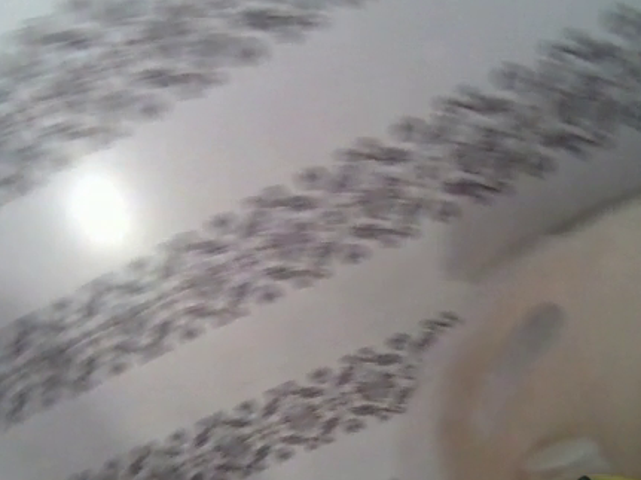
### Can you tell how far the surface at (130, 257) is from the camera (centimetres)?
About 35.1 cm

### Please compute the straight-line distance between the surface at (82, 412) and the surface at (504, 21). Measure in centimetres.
About 36.5 cm

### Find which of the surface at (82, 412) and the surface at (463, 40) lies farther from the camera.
The surface at (82, 412)

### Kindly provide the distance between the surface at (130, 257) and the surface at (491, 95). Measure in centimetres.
About 22.8 cm

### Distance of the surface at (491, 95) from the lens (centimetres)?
About 33.1 cm

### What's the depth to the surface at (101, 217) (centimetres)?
About 33.8 cm

